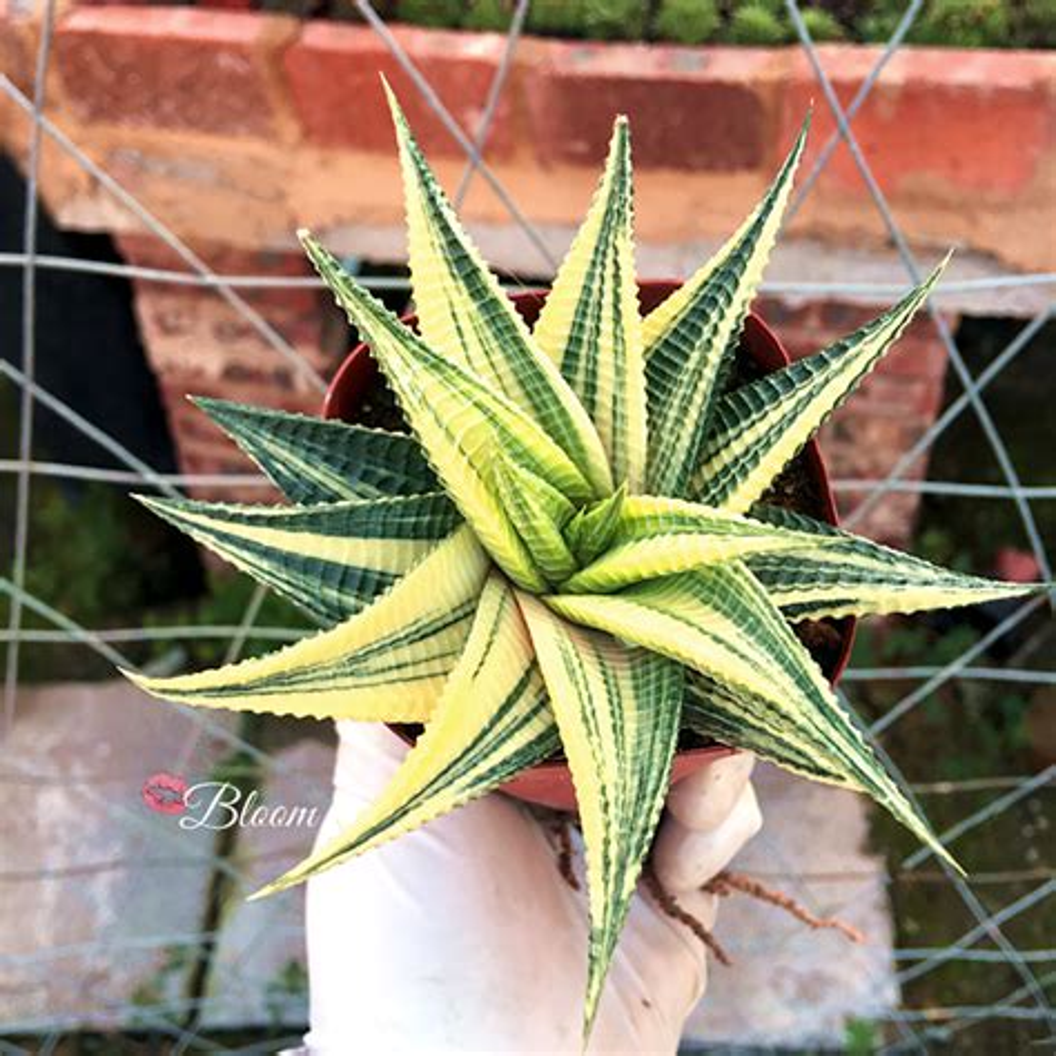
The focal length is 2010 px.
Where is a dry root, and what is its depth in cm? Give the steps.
Location: (751, 892)
Edges: (649, 892), (861, 932)
Apparent span = √((861 − 649)² + (932 − 892)²) = 216 px
Physical span ≈ 4.5 cm
Distance = focal length × physical span ÷ apparent span = 2010 × 4.5 ÷ 216 = 41.9 cm
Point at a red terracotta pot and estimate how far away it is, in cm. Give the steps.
Location: (529, 304)
Edges: (515, 295), (702, 763)
Apparent span = √((702 − 515)² + (763 − 295)²) = 504 px
Physical span ≈ 9.2 cm
Distance = focal length × physical span ÷ apparent span = 2010 × 9.2 ÷ 504 = 36.7 cm
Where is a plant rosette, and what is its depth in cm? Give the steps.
Location: (564, 538)
Edges: (157, 511), (1019, 584)
Apparent span = √((1019 − 157)² + (584 − 511)²) = 865 px
Physical span ≈ 13.8 cm
Distance = focal length × physical span ÷ apparent span = 2010 × 13.8 ÷ 865 = 32.1 cm
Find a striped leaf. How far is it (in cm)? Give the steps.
Location: (609, 760)
Edges: (587, 1032), (600, 636)
Apparent span = √((600 − 587)² + (1032 − 636)²) = 396 px
Physical span ≈ 6.1 cm
Distance = focal length × physical span ÷ apparent span = 2010 × 6.1 ÷ 396 = 31.0 cm
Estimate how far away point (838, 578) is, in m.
0.318
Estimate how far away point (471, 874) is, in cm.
42.7
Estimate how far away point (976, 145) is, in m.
0.513
